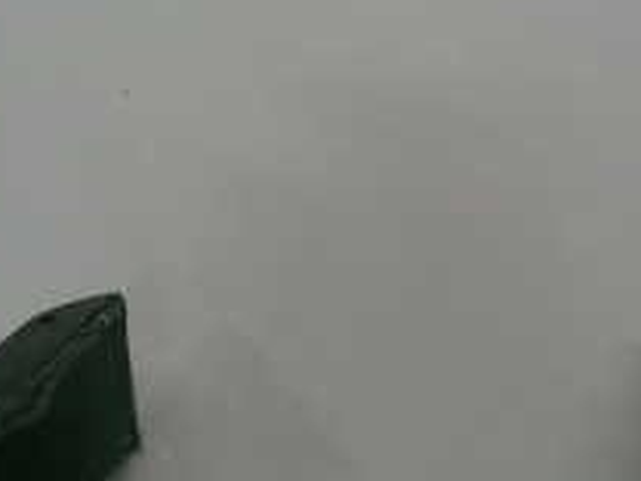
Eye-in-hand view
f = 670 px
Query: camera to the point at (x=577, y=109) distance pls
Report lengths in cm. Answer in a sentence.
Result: The depth is 13.0 cm.
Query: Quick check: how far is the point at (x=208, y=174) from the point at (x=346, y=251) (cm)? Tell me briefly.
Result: Looks like 3.1 cm.
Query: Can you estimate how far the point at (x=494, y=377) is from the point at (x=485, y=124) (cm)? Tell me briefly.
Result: About 5.1 cm, straight-line.
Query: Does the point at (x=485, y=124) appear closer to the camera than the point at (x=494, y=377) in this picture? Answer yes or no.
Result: No.
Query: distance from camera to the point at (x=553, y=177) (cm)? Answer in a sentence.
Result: It's roughly 12.1 cm from the lens.
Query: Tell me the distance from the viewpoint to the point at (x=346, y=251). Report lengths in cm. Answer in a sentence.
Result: The point at (x=346, y=251) sits about 11.6 cm away.
